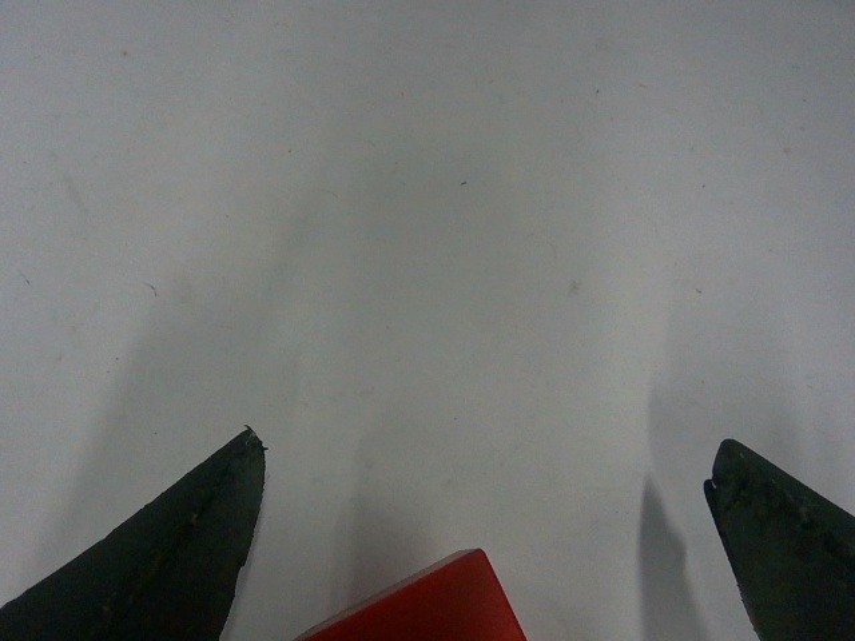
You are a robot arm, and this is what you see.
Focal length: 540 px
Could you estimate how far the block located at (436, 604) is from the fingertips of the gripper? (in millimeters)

I'd put it at 28 mm.

